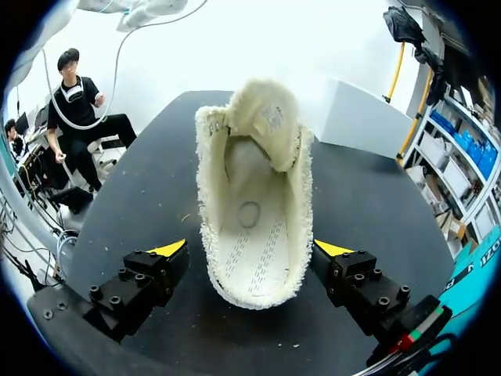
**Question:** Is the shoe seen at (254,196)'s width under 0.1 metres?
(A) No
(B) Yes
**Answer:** (B)

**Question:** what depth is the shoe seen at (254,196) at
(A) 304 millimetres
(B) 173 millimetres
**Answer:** (B)

